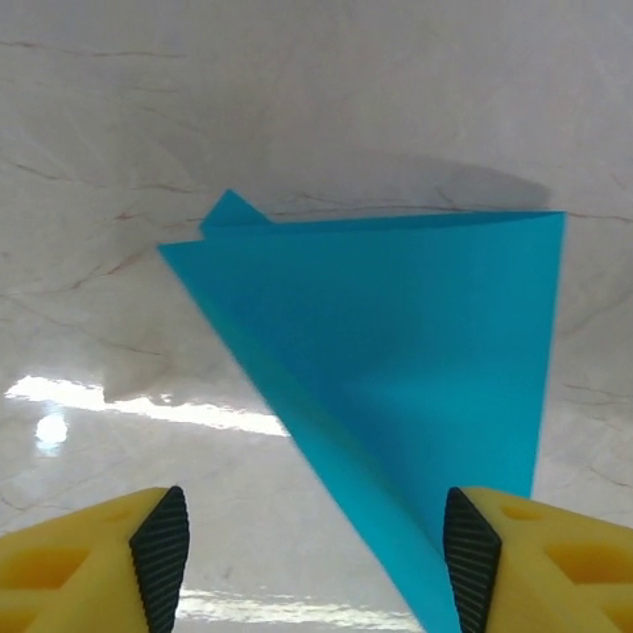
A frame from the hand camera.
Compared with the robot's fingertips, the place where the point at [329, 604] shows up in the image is lower.
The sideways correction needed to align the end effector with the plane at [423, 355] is 1.1 inches to the right.
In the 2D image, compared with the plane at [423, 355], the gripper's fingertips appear lower.
